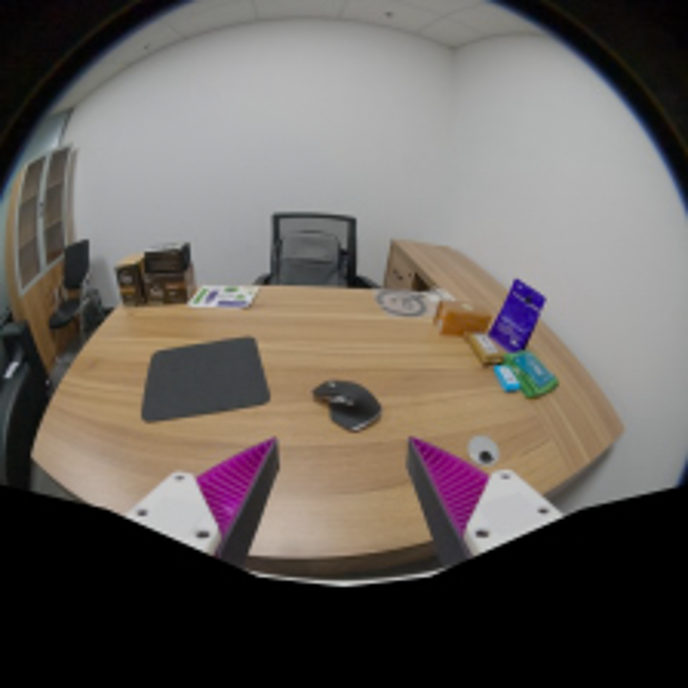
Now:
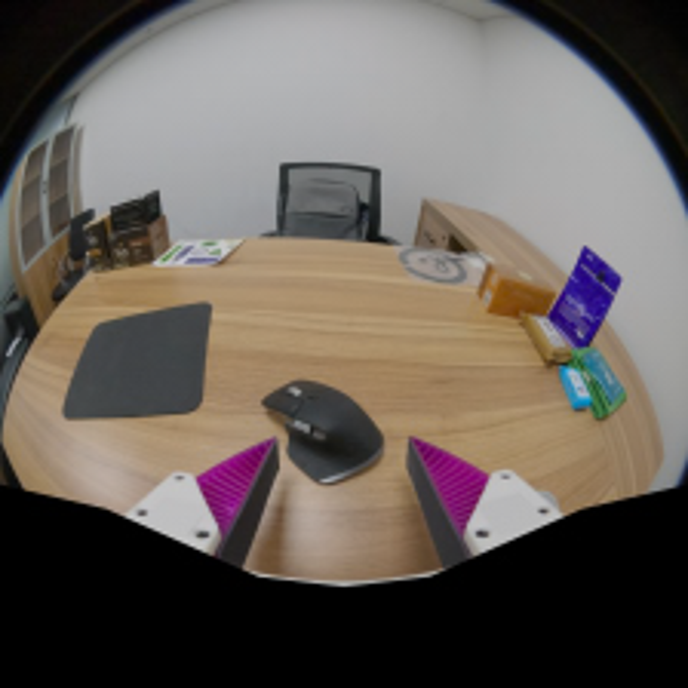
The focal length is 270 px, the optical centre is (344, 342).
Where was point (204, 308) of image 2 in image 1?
[249, 340]
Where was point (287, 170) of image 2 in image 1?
[278, 219]
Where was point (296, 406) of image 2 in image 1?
[334, 391]
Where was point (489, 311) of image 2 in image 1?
[441, 334]
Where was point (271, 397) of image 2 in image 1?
[318, 389]
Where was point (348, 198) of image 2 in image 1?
[331, 246]
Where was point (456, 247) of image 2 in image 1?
[419, 284]
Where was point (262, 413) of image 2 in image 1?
[311, 399]
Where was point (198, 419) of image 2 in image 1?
[271, 407]
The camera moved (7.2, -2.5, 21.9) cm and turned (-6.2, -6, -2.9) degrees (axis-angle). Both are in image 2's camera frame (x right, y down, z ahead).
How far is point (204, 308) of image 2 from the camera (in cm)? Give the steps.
Match in image 1: (249, 340)
Lens distortion: too large to triangulate
Depth by eye: about 37.9 cm
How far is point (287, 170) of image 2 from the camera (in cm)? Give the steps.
Match in image 1: (278, 219)
Lens distortion: too large to triangulate
Depth by eye: about 92.3 cm
